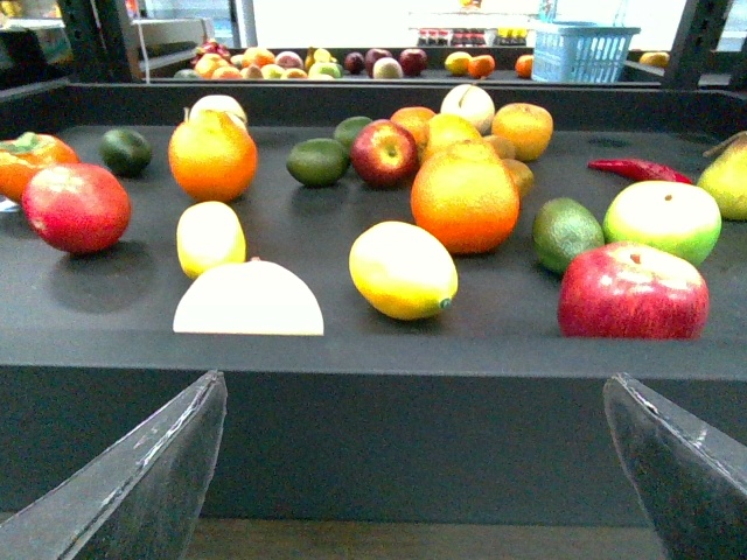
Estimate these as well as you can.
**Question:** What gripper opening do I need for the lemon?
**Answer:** 0.078m.

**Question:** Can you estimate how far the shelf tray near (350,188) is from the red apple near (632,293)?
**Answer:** 0.391m.

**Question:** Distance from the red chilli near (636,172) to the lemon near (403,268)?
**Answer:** 0.452m.

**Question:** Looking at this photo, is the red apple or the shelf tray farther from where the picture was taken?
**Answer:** The shelf tray.

